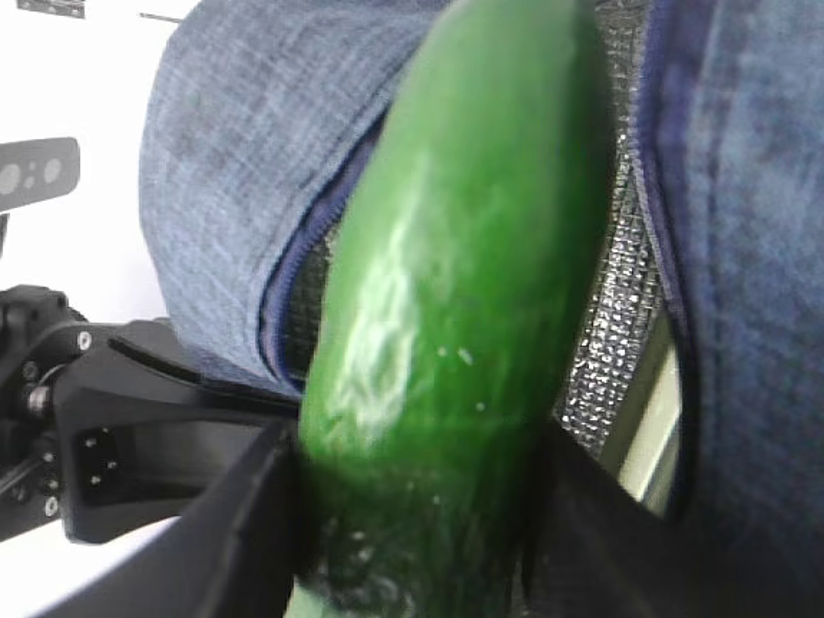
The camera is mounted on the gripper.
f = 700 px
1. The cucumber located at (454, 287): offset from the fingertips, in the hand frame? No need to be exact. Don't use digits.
Right by six millimetres, up by forty-one millimetres, back by nineteen millimetres
